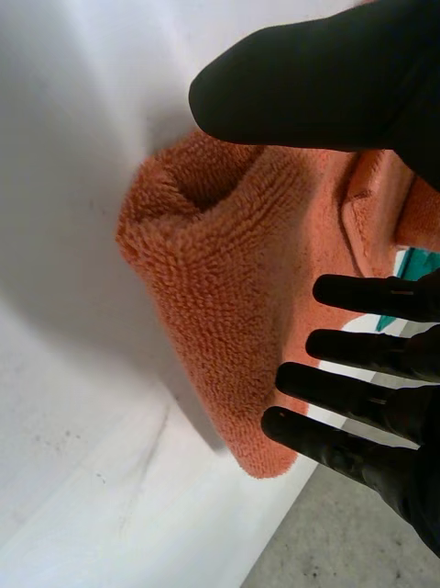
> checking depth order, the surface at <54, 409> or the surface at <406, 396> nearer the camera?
surface at <406, 396>
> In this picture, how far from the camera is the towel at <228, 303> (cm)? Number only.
11.5
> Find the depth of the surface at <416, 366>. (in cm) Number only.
11.9
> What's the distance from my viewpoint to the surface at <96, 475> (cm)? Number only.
16.3
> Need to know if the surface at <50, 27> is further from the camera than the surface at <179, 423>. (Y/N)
N.
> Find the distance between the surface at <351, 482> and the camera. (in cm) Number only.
60.2
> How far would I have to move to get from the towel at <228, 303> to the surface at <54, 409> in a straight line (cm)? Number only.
7.7
